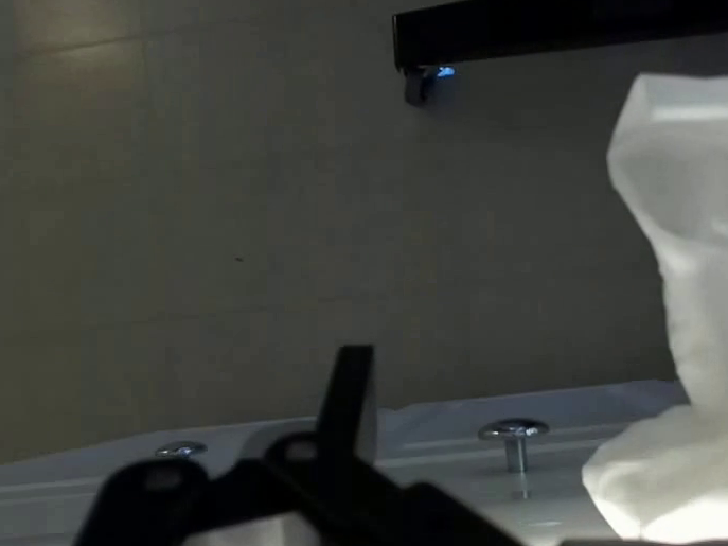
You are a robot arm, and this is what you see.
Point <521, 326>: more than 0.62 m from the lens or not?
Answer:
yes
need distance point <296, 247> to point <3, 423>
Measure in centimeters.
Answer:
52.2 cm
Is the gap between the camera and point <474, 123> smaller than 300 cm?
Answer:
yes
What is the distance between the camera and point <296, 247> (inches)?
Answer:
47.5 in
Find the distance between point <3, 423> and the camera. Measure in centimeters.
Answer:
125.1 cm
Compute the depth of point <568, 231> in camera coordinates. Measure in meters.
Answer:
1.117 m
